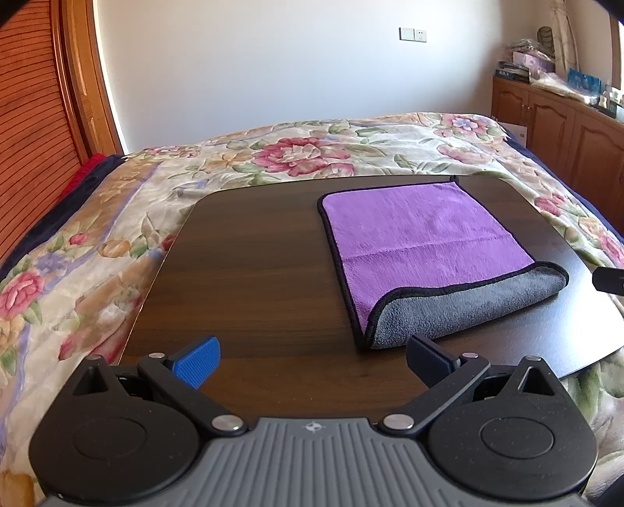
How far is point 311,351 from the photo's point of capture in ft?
0.876

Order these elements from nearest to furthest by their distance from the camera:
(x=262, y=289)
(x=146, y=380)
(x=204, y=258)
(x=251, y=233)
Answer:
1. (x=146, y=380)
2. (x=262, y=289)
3. (x=204, y=258)
4. (x=251, y=233)

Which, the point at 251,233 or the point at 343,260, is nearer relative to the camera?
the point at 343,260

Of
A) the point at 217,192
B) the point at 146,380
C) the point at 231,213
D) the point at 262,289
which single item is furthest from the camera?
the point at 217,192

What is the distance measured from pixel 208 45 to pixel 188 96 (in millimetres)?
340

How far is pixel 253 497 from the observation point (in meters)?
0.039

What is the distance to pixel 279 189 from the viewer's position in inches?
20.80

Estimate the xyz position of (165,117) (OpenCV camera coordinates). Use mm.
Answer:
(-922, -941, 1437)

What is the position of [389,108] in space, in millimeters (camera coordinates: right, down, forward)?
(441, -960, 1492)

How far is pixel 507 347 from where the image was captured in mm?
243

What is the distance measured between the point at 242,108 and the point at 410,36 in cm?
107.6

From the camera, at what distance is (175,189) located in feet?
2.019

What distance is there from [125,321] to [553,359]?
52.1 cm

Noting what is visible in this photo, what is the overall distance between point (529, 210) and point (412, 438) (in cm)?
55.3

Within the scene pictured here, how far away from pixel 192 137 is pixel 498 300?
71.24 inches

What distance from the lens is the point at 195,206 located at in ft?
1.684

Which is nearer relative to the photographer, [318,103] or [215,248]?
[215,248]

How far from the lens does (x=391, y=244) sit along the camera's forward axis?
0.371m

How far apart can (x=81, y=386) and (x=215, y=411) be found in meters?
0.052

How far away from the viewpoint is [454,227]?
0.393m

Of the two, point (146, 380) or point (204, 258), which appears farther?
point (204, 258)

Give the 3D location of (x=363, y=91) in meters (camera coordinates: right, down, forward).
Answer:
(0.278, -1.030, 1.427)

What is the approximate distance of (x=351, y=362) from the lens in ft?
0.833
